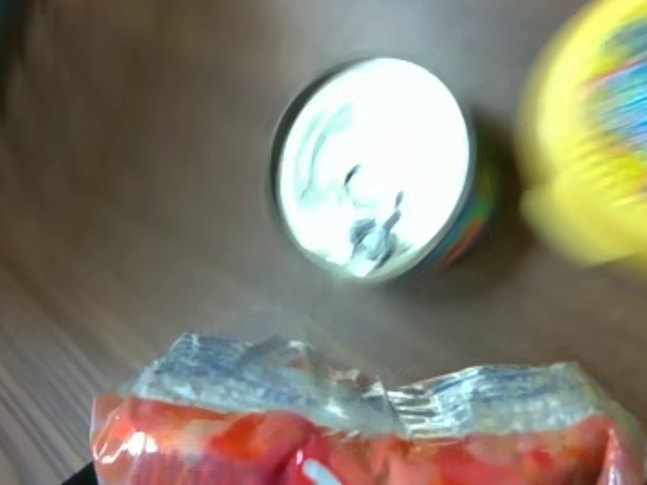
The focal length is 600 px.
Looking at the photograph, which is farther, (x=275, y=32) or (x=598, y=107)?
(x=275, y=32)

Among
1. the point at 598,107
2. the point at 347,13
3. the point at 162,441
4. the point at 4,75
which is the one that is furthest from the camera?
the point at 4,75

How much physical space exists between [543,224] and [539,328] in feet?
0.114

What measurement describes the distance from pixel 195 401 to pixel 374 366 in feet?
0.510

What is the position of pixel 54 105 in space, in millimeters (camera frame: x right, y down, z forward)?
(-151, -77, 342)

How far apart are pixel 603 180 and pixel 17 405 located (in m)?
0.346

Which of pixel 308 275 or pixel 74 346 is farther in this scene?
pixel 74 346

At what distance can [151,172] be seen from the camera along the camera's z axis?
297 millimetres

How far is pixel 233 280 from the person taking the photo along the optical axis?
0.870ft

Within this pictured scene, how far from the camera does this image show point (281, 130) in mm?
214

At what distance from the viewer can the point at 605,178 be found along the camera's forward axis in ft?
0.329

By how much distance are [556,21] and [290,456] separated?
0.179 meters

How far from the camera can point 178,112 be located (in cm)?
28.8

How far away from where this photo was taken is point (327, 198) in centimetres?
20.3

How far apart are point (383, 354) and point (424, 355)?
0.016 m

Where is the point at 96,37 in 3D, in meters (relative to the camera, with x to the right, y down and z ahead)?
(-0.122, -0.111, 0.325)

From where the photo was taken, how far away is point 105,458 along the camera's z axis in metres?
0.073

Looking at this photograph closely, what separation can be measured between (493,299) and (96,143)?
0.226 meters

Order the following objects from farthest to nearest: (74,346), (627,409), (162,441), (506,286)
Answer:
(74,346)
(506,286)
(627,409)
(162,441)

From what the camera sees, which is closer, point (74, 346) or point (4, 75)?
point (74, 346)

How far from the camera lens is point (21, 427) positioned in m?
0.344

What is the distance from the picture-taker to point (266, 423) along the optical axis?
0.074 metres

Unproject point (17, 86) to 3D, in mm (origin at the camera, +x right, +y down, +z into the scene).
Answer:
(-182, -93, 363)
